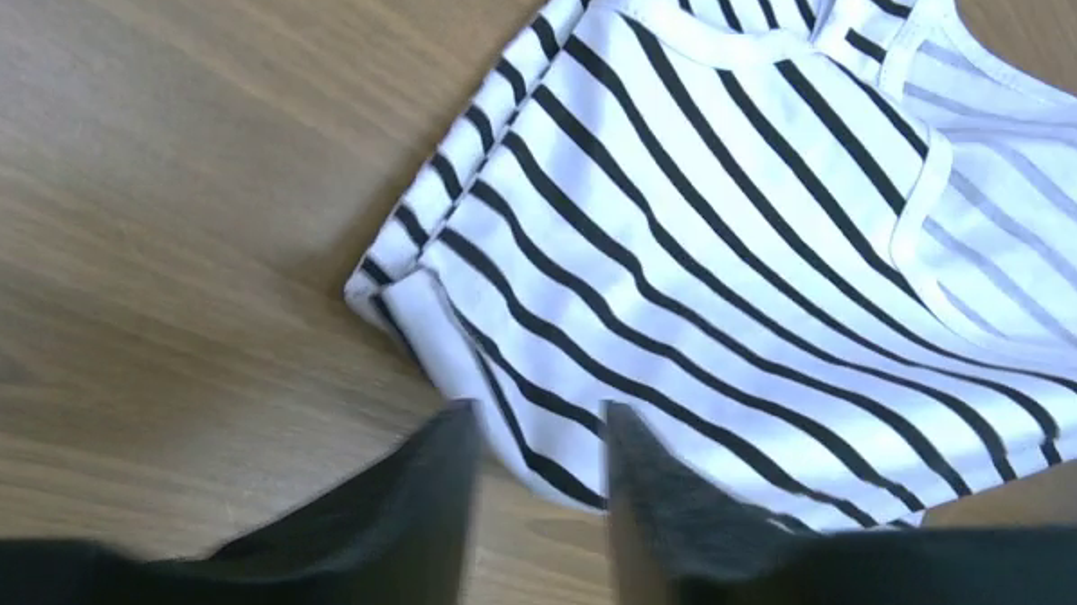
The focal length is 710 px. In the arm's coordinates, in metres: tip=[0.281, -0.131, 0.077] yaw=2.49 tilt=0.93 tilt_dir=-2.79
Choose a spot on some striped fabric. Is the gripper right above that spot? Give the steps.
Striped fabric: pixel (768, 234)
Where the gripper would land: (443, 381)
Gap right in the picture ~ 0.131 m
Gap up in the picture ~ 0.039 m
Picture right, in the arm's axes = (cos(yaw), sin(yaw)) = (cos(2.49), sin(2.49)) = (-0.795, 0.606)
Picture up, in the arm's axes = (-sin(yaw), cos(yaw)) = (-0.606, -0.795)
Move = gap right * picture right + gap up * picture up = 0.131 * (-0.795, 0.606) + 0.039 * (-0.606, -0.795) = (-0.128, 0.048) m
Goal = tip + move = (0.281, -0.131) + (-0.128, 0.048) = (0.153, -0.083) m
Distance to move = sqrt((-0.128)**2 + 0.048**2) = 0.137 m
Lined up (within 0.02 m)? 0.137 >= 0.02, so no
